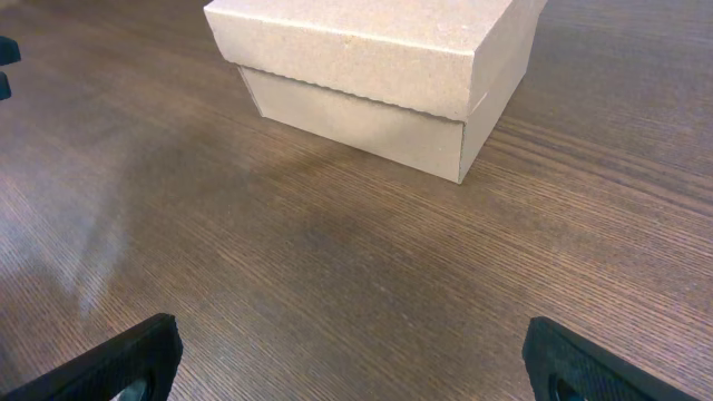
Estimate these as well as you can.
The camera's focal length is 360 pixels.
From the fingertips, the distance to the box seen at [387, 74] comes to 6.0 inches.
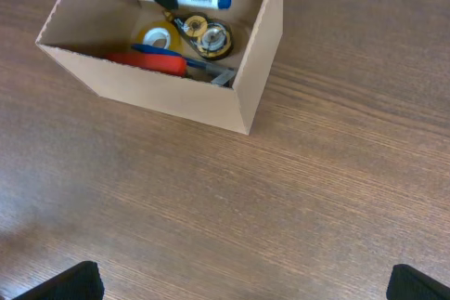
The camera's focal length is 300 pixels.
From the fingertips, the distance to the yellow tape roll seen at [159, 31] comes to 13.6 inches.
